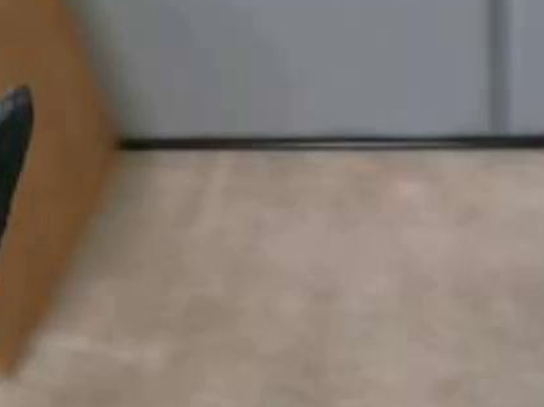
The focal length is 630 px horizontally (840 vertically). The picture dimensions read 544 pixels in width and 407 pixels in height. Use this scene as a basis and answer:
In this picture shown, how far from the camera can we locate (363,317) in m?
0.707

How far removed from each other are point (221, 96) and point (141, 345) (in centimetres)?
28.5

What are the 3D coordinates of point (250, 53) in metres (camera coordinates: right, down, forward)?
(-0.030, -0.151, 0.823)

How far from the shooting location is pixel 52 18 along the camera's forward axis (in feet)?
2.597

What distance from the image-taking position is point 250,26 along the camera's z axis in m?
0.796

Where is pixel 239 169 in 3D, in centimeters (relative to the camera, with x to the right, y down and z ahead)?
(-4.7, -3.8, 89.3)

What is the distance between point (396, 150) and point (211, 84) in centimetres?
26.3

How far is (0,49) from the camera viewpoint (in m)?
0.703

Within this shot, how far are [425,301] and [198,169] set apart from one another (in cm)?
36.2

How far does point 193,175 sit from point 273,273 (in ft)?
0.650

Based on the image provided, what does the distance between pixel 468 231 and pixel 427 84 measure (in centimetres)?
14.6

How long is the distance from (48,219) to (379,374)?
43.6 centimetres

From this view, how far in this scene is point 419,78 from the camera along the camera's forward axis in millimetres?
786

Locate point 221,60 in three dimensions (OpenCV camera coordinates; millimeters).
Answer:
(-69, -147, 841)

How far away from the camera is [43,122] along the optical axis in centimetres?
79.0

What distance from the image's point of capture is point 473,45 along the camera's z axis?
2.419 feet

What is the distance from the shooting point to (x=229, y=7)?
0.786m

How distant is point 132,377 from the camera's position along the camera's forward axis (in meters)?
0.717
